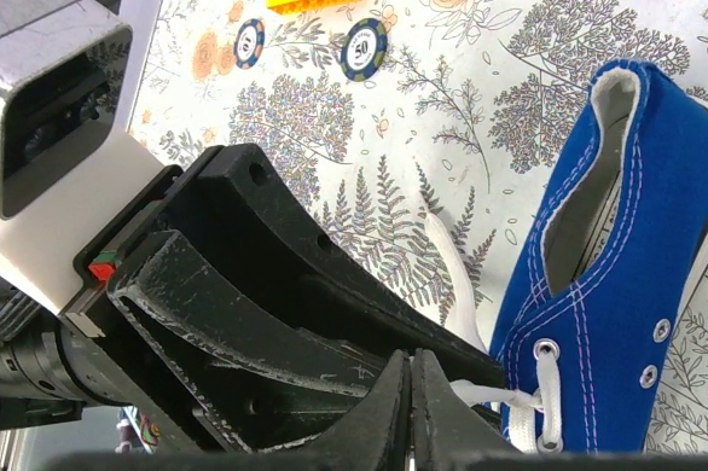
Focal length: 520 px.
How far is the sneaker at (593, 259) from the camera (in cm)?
17.7
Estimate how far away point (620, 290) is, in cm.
17.4
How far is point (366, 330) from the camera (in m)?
0.18
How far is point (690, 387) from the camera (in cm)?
21.1
